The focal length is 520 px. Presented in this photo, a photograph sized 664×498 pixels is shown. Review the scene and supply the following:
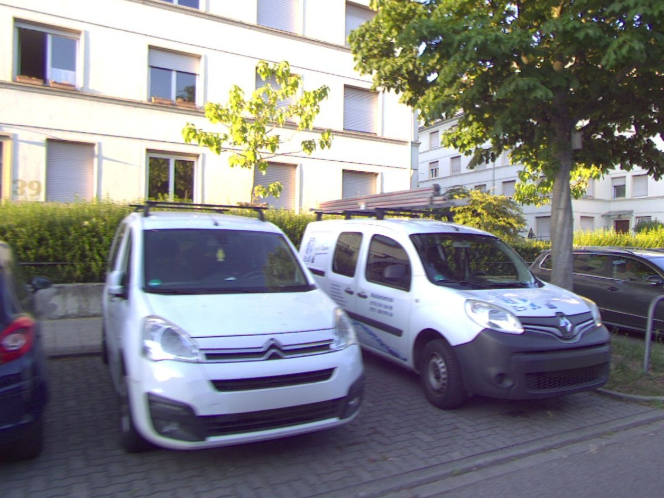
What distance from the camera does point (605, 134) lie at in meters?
8.06

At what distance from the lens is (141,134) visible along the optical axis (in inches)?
624

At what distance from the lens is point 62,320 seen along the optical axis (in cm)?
822

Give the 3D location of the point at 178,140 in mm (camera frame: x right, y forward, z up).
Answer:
(-4753, 16391, 3238)

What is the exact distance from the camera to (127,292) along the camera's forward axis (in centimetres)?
401

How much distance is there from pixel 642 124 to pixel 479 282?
476 centimetres

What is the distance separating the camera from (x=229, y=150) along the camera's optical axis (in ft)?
56.1

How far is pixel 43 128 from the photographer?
48.1 feet

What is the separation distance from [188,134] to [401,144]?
942 cm

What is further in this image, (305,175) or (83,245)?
(305,175)

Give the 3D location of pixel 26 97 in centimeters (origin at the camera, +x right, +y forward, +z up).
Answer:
(-826, 1442, 396)

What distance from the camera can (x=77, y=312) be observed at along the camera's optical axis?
28.8 feet

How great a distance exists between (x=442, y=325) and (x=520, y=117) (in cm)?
443

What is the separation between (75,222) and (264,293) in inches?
238

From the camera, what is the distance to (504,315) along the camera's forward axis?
4582 mm

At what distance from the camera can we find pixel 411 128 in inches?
810

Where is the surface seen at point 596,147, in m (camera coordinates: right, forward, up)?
(4.16, 7.98, 1.54)

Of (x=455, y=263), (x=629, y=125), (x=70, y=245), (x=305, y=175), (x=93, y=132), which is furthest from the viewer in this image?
(x=305, y=175)

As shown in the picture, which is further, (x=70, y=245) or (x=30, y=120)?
(x=30, y=120)

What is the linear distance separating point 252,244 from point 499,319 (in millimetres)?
2702

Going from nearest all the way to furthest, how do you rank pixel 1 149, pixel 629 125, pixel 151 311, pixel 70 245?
pixel 151 311
pixel 629 125
pixel 70 245
pixel 1 149

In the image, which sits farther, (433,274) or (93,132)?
(93,132)

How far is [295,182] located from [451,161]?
115ft
